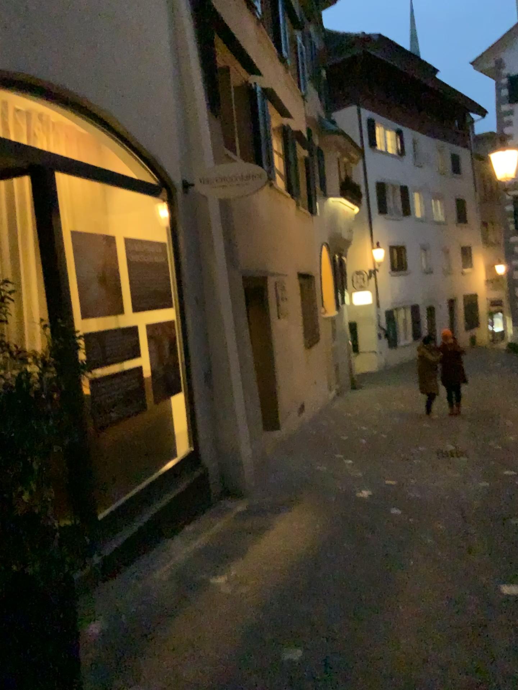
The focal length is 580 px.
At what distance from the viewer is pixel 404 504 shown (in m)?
4.66

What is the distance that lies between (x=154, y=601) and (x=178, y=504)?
1.35 meters

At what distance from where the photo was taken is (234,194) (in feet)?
15.2

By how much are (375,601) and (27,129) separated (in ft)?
9.95

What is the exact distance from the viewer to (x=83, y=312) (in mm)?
3424

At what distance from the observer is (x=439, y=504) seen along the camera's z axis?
4.64m

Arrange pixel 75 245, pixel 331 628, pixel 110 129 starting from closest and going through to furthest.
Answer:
pixel 331 628
pixel 75 245
pixel 110 129

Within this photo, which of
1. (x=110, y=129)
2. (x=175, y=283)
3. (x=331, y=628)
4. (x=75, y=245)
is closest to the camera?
(x=331, y=628)

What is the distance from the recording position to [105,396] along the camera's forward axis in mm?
3529

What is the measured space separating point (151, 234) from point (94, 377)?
157 cm

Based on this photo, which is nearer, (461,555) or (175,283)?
(461,555)

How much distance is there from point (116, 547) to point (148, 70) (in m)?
3.35

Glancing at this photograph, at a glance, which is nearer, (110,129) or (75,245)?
(75,245)

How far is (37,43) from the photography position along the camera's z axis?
303 cm

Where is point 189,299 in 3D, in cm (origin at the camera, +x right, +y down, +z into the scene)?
(-57, -32, 475)

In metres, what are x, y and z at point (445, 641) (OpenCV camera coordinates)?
(0.84, 1.37, 2.58)

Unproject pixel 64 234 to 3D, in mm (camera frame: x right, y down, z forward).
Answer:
(-1125, -601, 3354)

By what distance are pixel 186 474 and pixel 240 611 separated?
5.84 feet

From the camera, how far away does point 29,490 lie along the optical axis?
165 cm

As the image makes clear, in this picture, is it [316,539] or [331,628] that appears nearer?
[331,628]

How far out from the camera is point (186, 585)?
3215 millimetres

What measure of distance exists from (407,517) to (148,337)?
2.35 metres

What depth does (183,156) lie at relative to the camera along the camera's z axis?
4.91 metres
